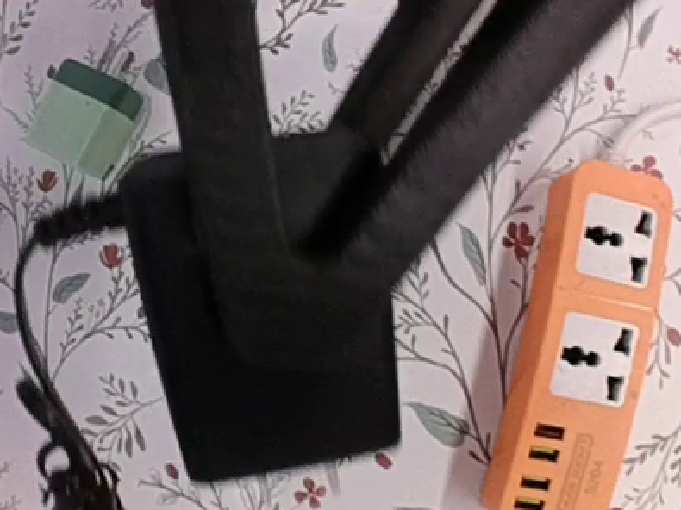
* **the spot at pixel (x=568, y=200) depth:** 0.226 m
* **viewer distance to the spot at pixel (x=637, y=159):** 0.255 m
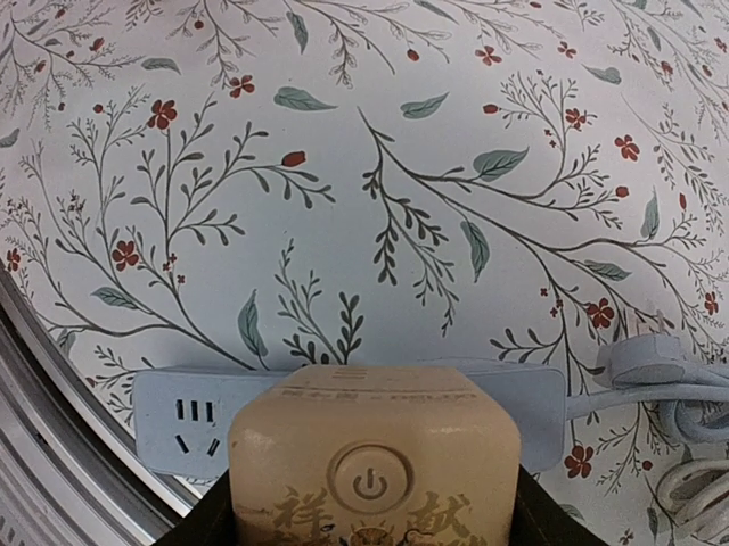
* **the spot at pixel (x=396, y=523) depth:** 0.060 m
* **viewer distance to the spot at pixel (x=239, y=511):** 0.063 m
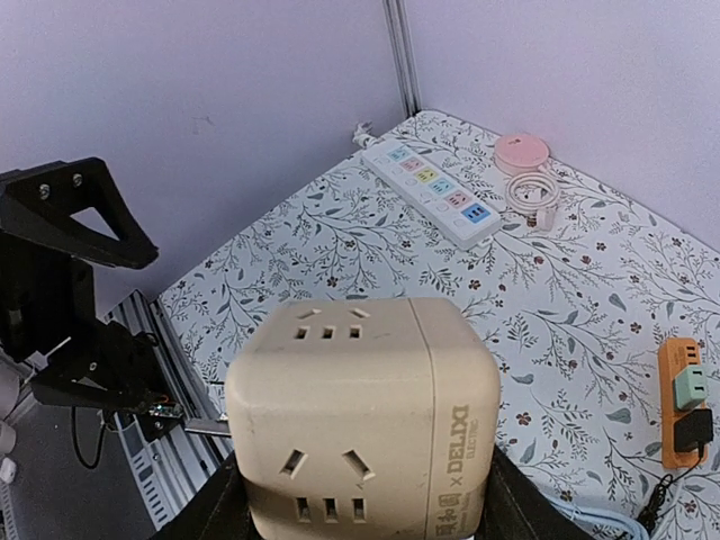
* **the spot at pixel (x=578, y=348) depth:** 0.422 m
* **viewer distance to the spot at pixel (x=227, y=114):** 0.610 m
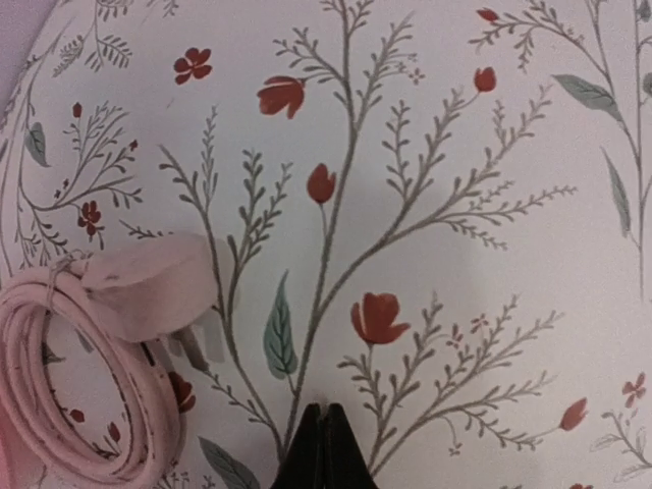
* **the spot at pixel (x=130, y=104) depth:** 0.115 m
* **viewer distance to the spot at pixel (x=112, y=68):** 0.119 m
